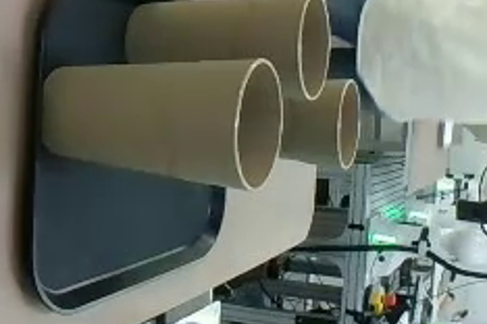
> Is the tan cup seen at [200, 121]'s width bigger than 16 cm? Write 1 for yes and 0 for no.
0
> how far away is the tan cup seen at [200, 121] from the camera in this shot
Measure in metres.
I'd estimate 0.458 m.
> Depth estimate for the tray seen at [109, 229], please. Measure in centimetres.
62.5 cm.
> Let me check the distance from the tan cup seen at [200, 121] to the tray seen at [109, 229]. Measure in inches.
roughly 8.2 in
